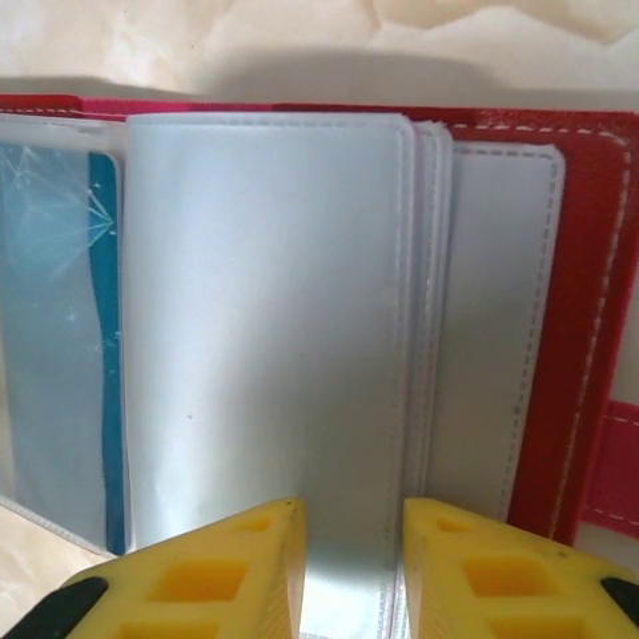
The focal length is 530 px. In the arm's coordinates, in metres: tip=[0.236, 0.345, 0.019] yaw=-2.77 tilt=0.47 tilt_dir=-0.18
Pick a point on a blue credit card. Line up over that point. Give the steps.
Blue credit card: at (27, 212)
Where the gripper would land: (356, 521)
Gap right in the image: about -0.068 m
Gap up in the image: about 0.054 m
Image right, in the arm's axes = (cos(yaw), sin(yaw)) = (cos(-2.77), sin(-2.77)) = (-0.932, -0.363)
Image up, in the arm's axes = (-sin(yaw), cos(yaw)) = (0.363, -0.932)
Move = gap right * image right + gap up * image up = -0.068 * (-0.932, -0.363) + 0.054 * (0.363, -0.932) = (0.083, -0.026) m
New position = tip + move = (0.236, 0.345) + (0.083, -0.026) = (0.319, 0.319) m
Length of the move = sqrt(0.083^2 + (-0.026)^2) = 0.087 m
Lined up to begin with (within 0.02 m)? 0.087 >= 0.02, so no
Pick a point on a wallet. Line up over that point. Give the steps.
Wallet: at (208, 312)
Where the gripper would land: (356, 521)
Gap right in the image: about -0.025 m
Gap up in the image: about 0.037 m
Image right, in the arm's axes = (cos(yaw), sin(yaw)) = (cos(-2.77), sin(-2.77)) = (-0.932, -0.363)
Image up, in the arm's axes = (-sin(yaw), cos(yaw)) = (0.363, -0.932)
Move = gap right * image right + gap up * image up = -0.025 * (-0.932, -0.363) + 0.037 * (0.363, -0.932) = (0.037, -0.025) m
New position = tip + move = (0.236, 0.345) + (0.037, -0.025) = (0.273, 0.320) m
Length of the move = sqrt(0.037^2 + (-0.025)^2) = 0.045 m
Lined up to begin with (within 0.02 m)? 0.045 >= 0.02, so no
